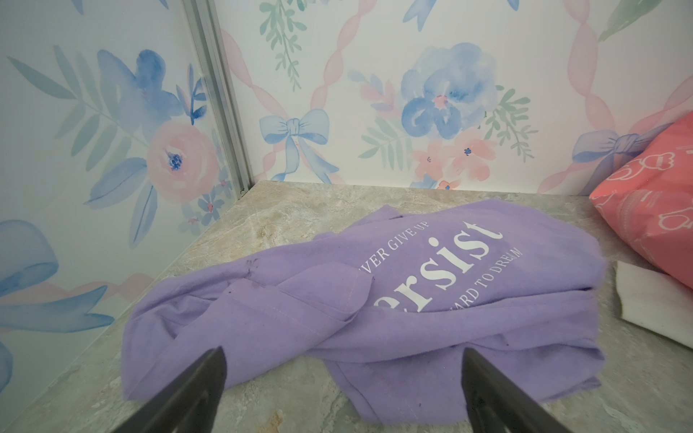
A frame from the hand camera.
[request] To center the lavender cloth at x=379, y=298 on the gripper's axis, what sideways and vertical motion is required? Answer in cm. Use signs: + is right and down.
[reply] 3.7, 7.1
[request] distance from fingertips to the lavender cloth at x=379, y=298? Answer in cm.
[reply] 13.4
